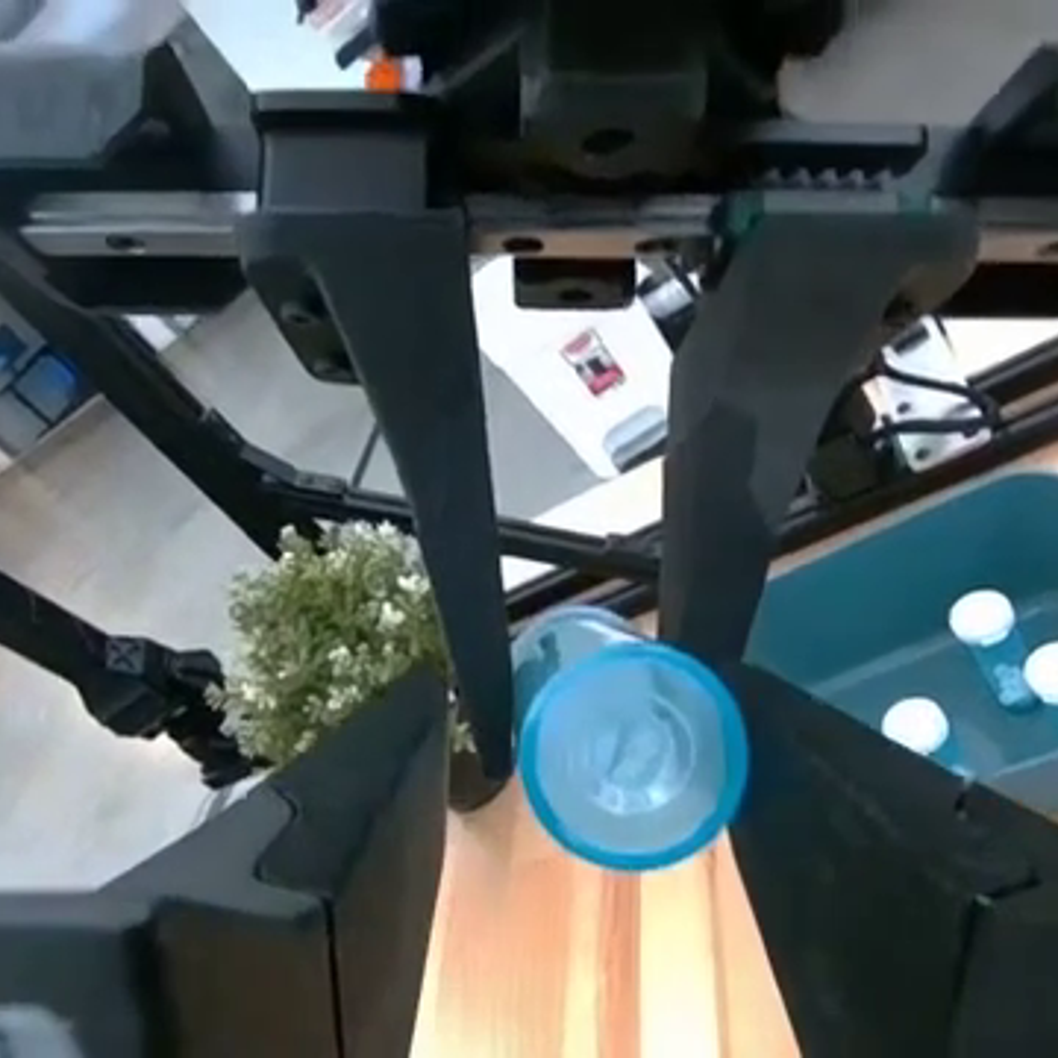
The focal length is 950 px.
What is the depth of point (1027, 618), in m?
0.48
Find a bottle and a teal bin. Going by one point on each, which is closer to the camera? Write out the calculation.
Bottle: pixel (630, 718), depth ≈ 9.5 cm
Teal bin: pixel (850, 633), depth ≈ 52.0 cm
Compare the depths: 9.5 < 52.0
Answer: bottle
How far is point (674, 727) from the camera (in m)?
0.10
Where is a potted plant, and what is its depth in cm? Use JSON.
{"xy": [336, 612], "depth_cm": 56.1}
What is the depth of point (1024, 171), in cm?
13.0
